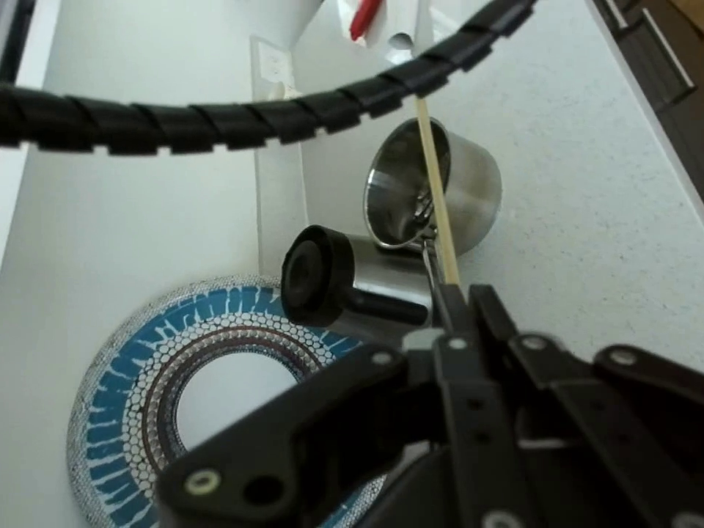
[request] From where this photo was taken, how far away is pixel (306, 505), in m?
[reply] Approximately 0.097 metres
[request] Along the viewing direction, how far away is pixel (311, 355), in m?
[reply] Approximately 0.769 metres
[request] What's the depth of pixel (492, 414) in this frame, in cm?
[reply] Approximately 9.6 centimetres
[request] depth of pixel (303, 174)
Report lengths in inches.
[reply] Approximately 44.6 inches
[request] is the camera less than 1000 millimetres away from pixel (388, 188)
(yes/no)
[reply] Yes
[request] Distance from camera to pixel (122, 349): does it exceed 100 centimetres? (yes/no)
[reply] No
